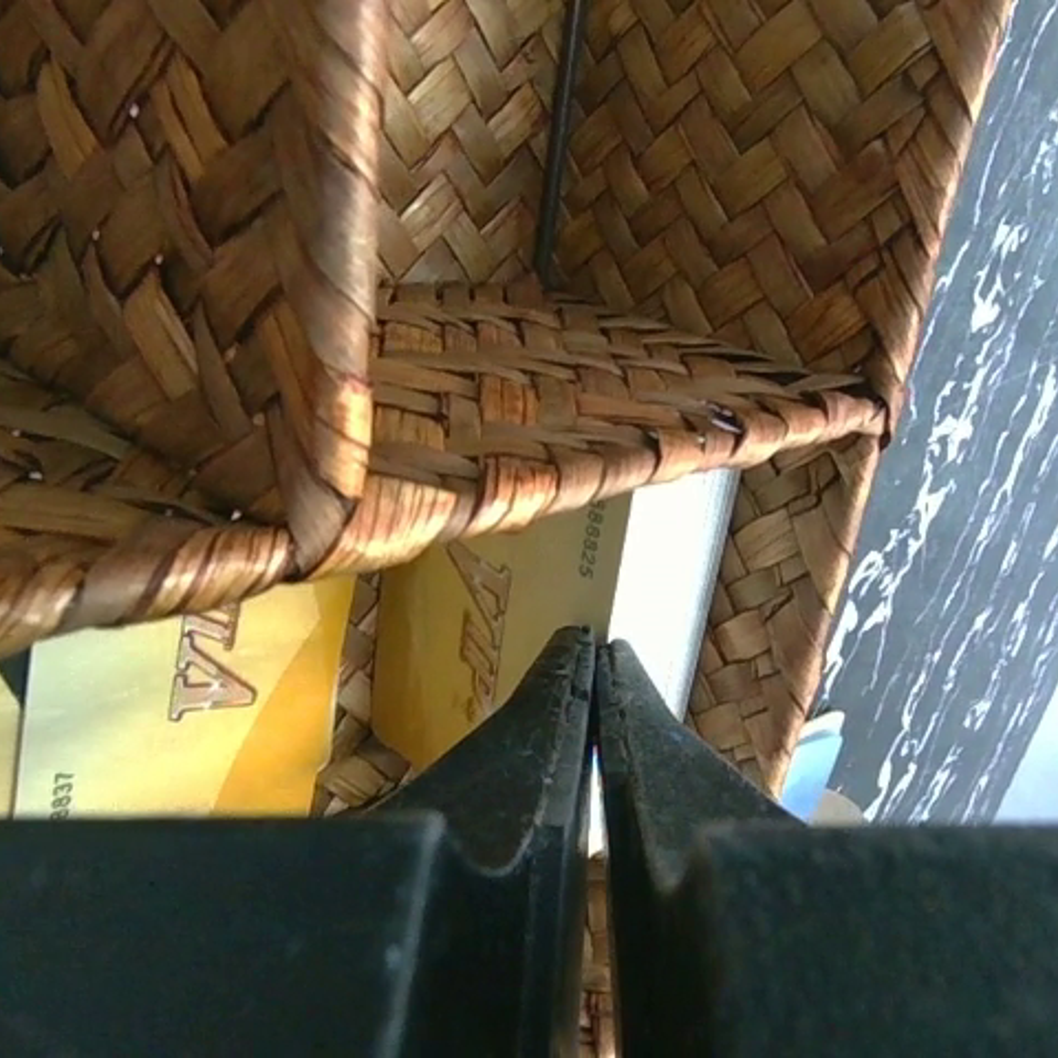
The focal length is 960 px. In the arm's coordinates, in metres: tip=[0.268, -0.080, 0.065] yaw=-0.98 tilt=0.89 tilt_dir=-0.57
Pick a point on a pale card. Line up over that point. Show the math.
Pale card: pixel (675, 563)
Spot straight below the gripper: (498, 598)
Error right in the picture ≈ 0.014 m
Error up in the picture ≈ 0.012 m
Picture right, in the arm's axes = (cos(yaw), sin(yaw)) = (cos(-0.98), sin(-0.98)) = (0.557, -0.830)
Picture up, in the arm's axes = (-sin(yaw), cos(yaw)) = (0.830, 0.557)
Move = error right * picture right + error up * picture up = 0.014 * (0.557, -0.830) + 0.012 * (0.830, 0.557) = (0.018, -0.005) m
New position = tip + move = (0.268, -0.080) + (0.018, -0.005) = (0.286, -0.085) m
Distance to move = sqrt(0.018^2 + (-0.005)^2) = 0.019 m
Lined up before the move (within 0.02 m)? 0.019 < 0.02, so yes
